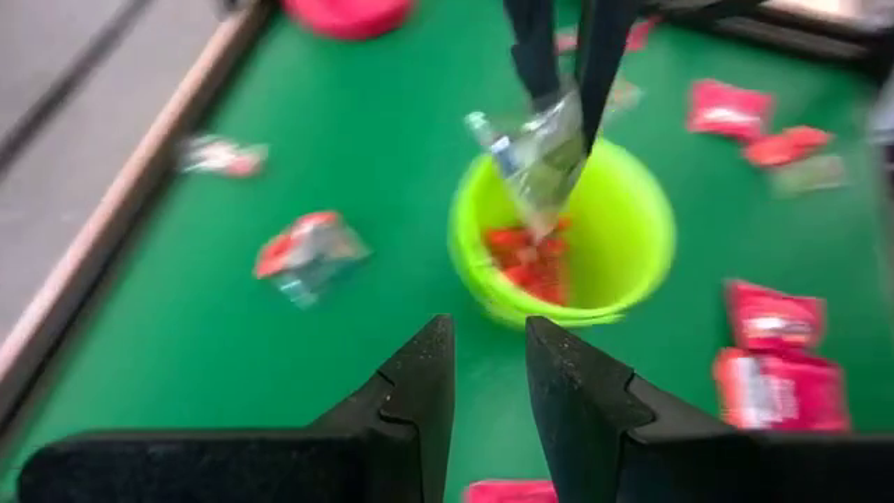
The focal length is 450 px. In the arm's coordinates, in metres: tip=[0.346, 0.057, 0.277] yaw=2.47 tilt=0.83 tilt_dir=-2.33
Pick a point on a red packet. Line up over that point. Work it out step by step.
Red packet: pixel (777, 319)
Where the gripper would land: (433, 440)
Gap right in the image: about 0.308 m
Gap up in the image: about 0.099 m
Image right, in the arm's axes = (cos(yaw), sin(yaw)) = (cos(2.47), sin(2.47)) = (-0.783, 0.622)
Image up, in the arm's axes = (-sin(yaw), cos(yaw)) = (-0.622, -0.783)
Move = gap right * image right + gap up * image up = 0.308 * (-0.783, 0.622) + 0.099 * (-0.622, -0.783) = (-0.303, 0.114) m
Goal = tip + move = (0.346, 0.057) + (-0.303, 0.114) = (0.043, 0.171) m
Length of the move = sqrt((-0.303)^2 + 0.114^2) = 0.324 m
Lined up before the move (within 0.02 m)? 0.324 >= 0.02, so no
